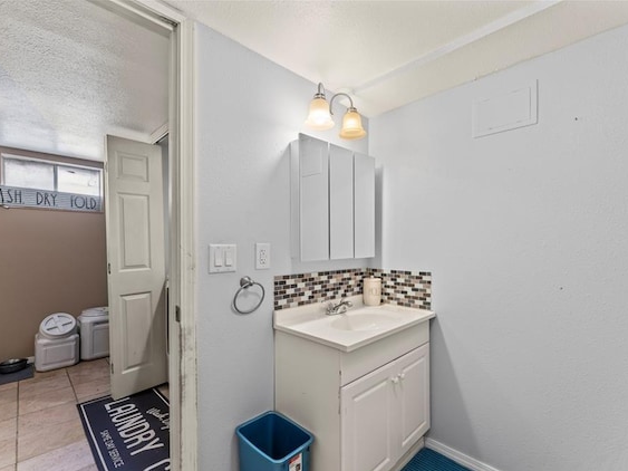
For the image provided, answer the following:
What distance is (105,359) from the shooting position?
3235 mm

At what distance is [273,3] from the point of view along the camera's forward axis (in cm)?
119

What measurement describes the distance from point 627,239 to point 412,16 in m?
1.27

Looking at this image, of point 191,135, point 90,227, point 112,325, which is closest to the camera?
point 191,135

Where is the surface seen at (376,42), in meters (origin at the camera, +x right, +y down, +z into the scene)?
(0.29, -0.88, 1.41)

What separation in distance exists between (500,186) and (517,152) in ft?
0.59

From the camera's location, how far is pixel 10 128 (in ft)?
8.73

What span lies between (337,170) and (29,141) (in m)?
2.98

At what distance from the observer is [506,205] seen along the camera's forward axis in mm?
1528

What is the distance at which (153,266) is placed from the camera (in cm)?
266

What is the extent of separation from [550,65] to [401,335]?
148 centimetres

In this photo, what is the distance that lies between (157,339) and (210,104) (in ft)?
6.97

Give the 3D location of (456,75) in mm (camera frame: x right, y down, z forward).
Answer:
(764, -852, 1617)

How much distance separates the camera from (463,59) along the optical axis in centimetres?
149

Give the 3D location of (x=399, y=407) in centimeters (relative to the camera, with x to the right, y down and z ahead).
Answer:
(44, 88, 156)

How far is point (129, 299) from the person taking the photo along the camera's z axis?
2519 millimetres

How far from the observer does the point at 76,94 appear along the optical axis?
6.63 ft

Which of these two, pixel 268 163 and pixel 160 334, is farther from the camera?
pixel 160 334

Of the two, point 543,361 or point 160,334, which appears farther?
point 160,334

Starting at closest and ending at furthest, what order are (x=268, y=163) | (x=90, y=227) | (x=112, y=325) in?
(x=268, y=163), (x=112, y=325), (x=90, y=227)

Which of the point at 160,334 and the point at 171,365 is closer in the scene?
the point at 171,365

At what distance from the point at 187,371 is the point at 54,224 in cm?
300

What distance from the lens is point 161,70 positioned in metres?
1.74
